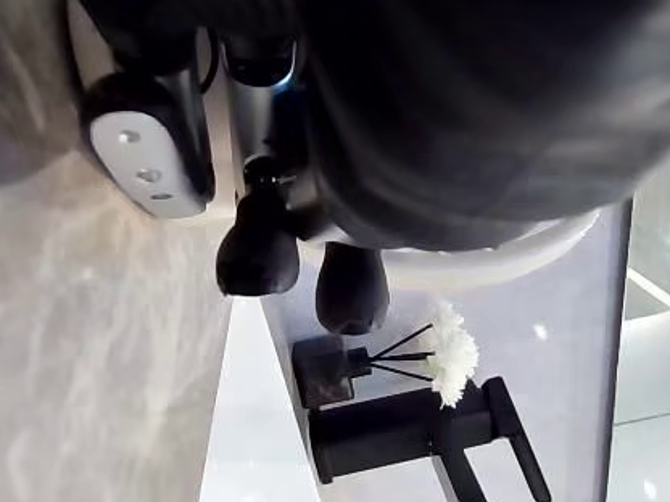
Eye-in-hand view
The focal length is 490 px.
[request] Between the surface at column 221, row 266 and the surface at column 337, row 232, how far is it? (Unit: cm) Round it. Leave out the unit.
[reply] 3
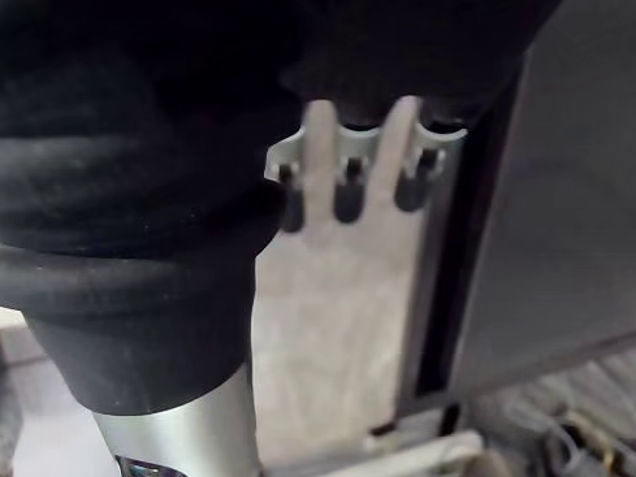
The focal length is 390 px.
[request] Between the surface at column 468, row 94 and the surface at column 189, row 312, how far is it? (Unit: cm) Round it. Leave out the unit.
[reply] 8
